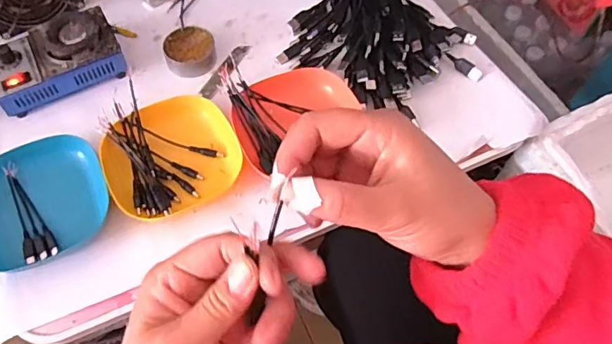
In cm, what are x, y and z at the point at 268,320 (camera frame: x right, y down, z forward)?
(-2.0, 7.5, 26.2)

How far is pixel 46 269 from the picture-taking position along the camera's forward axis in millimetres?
484

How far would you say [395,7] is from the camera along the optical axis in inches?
25.34

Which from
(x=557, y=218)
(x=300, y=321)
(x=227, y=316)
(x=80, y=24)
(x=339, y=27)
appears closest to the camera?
(x=227, y=316)

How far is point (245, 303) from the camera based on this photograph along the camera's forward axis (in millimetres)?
256

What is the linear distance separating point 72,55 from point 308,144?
0.43 meters

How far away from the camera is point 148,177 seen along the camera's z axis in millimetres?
522

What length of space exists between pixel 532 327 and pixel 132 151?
41.2 centimetres

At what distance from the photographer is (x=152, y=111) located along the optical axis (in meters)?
0.55

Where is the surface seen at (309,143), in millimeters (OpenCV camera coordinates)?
(1, -16, 265)

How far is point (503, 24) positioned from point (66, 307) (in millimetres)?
986

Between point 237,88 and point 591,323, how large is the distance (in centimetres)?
39.1

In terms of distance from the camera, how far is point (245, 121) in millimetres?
554

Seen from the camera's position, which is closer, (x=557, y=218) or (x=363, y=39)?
(x=557, y=218)

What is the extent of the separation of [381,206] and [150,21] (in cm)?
52.5

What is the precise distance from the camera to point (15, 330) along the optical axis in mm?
458

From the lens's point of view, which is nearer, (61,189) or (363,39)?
(61,189)

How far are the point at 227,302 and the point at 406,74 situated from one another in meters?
0.41

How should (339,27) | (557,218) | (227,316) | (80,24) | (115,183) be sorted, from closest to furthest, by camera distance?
(227,316), (557,218), (115,183), (80,24), (339,27)

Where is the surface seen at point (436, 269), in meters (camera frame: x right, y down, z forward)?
(0.076, 0.057, 0.310)

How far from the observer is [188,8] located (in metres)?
0.67

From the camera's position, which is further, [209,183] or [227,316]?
[209,183]

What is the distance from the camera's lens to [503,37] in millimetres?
1075
